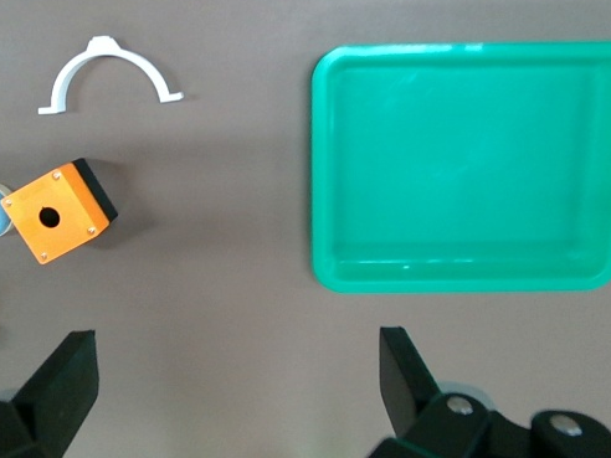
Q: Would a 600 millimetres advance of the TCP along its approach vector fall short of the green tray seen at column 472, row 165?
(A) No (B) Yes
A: A
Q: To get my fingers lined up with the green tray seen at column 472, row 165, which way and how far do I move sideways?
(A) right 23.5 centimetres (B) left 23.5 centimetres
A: A
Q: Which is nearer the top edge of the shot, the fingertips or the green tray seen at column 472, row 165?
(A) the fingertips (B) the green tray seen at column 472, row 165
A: B
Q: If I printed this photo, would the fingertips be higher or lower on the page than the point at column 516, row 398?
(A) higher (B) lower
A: A
